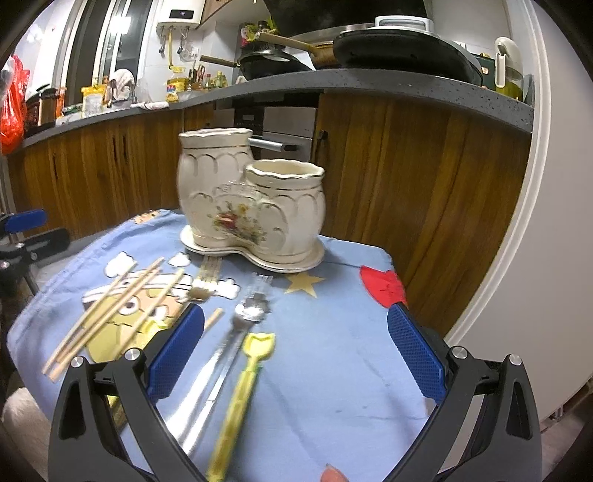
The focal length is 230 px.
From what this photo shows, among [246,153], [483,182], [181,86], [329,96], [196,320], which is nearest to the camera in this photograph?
[196,320]

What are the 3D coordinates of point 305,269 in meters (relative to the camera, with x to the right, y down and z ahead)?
(0.012, 0.028, 0.244)

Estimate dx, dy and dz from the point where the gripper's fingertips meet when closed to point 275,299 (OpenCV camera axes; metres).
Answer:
(-0.020, 0.020, 0.098)

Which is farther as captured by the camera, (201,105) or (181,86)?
(181,86)

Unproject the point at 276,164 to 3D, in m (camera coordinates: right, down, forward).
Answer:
(-0.020, -0.091, 0.254)

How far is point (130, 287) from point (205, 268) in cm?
9.6

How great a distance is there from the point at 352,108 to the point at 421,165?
0.179 m

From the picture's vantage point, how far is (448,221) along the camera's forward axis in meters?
0.315

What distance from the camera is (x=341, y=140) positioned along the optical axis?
43.0 centimetres

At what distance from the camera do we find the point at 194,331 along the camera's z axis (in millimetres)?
97

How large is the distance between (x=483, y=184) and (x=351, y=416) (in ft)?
1.150

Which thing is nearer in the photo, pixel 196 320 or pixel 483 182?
pixel 196 320

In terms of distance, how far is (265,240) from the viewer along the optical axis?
0.227 meters

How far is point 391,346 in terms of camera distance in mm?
180

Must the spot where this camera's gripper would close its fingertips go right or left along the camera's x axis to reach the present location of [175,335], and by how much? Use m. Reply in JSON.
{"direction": "left", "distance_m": 0.050}

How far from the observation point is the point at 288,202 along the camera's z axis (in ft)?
0.680

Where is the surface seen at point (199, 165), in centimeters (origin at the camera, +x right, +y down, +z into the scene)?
(-9.5, -7.9, 20.6)

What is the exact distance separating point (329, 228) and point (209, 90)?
1.408 metres

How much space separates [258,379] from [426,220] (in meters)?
0.354

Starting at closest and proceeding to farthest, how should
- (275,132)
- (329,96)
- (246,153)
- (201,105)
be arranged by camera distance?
(246,153), (329,96), (275,132), (201,105)

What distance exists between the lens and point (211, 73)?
1243 mm

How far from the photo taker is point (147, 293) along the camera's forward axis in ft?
0.681

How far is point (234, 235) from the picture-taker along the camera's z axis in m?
0.251

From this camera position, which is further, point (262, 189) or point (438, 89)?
point (438, 89)

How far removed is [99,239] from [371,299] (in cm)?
40.3

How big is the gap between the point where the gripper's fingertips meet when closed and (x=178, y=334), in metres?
0.068

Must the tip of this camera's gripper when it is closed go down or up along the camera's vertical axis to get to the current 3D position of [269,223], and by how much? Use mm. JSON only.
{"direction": "up", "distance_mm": 55}
